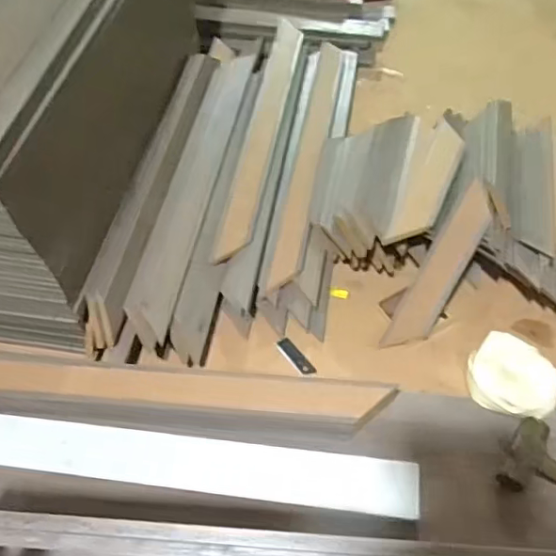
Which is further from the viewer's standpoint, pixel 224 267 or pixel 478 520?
pixel 224 267

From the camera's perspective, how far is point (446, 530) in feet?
1.69

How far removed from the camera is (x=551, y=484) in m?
0.51

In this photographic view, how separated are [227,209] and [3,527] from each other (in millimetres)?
466

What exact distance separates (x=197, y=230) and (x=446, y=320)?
324mm

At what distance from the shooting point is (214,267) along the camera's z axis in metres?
0.66

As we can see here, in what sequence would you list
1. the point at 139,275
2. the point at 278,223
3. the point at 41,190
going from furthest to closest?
1. the point at 278,223
2. the point at 139,275
3. the point at 41,190

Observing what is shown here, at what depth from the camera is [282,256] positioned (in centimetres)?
67.0

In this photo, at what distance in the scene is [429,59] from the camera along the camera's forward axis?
931 mm

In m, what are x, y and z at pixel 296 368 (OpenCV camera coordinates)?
(0.022, 0.104, 0.619)

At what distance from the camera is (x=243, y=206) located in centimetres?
70.8

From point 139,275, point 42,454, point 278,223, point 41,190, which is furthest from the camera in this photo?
point 278,223

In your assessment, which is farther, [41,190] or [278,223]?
[278,223]

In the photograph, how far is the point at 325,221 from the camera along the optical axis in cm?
65.9

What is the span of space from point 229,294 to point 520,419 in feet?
1.14

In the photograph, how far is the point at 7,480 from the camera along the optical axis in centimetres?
56.0

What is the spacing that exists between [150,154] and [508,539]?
60.3cm

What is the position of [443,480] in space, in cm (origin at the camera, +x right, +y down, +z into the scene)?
(16.6, 20.3, 53.7)

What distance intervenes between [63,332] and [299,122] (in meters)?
0.45

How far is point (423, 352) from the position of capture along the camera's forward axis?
0.61m

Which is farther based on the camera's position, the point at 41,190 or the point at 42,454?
the point at 42,454

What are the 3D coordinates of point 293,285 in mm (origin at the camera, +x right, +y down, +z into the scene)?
(18, 9, 652)

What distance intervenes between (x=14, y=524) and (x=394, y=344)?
16.64 inches
